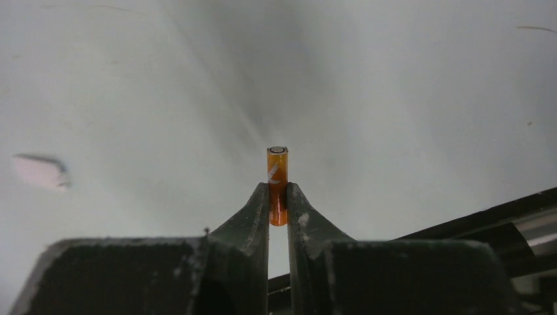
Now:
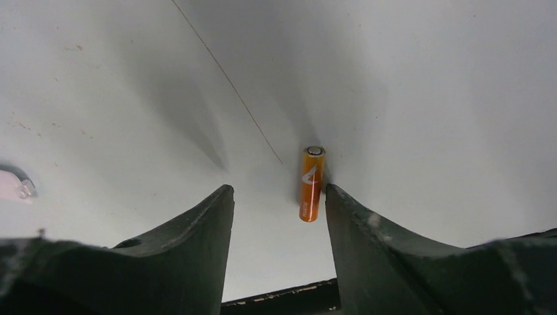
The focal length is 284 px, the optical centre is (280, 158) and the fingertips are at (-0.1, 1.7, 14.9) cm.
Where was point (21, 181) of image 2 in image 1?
[61, 172]
